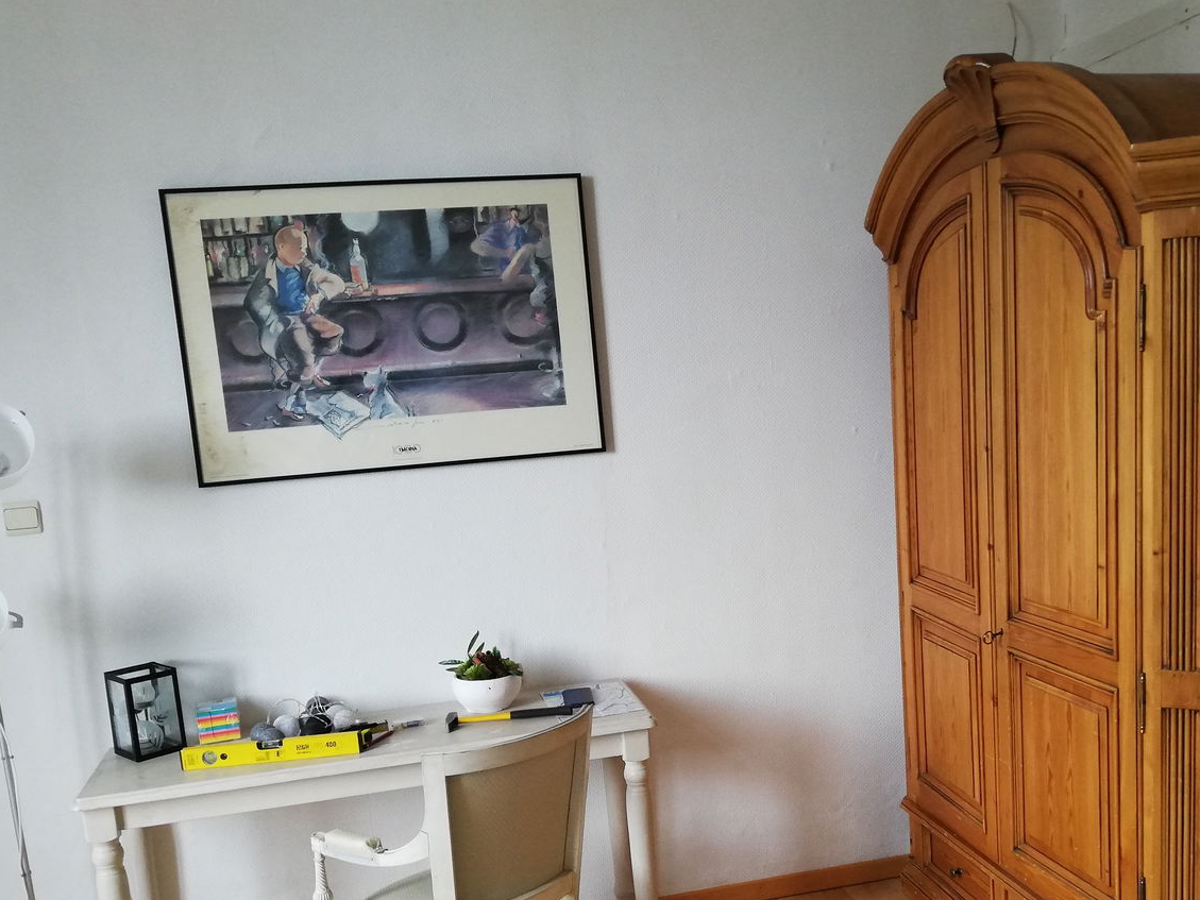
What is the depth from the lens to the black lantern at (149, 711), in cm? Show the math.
Edges: (139, 664), (152, 758)
Real size across the view: about 22.9 cm
Size in pixels = sqrt((152 - 139)^2 + (758 - 664)^2) = 95 px
Focal length: about 1280 px
Depth = focal length * real size / size in pixels = 1280 * 22.9 / 95 = 308.5 cm
